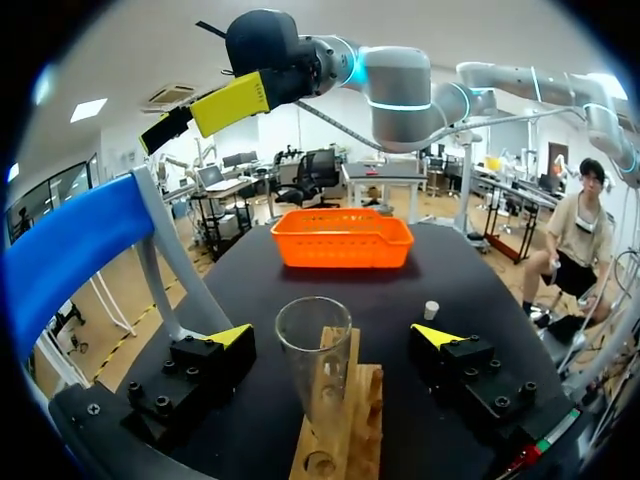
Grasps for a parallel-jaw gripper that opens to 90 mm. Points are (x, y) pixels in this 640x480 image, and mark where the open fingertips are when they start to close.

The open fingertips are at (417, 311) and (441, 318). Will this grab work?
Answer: Yes

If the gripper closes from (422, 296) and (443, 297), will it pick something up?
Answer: No

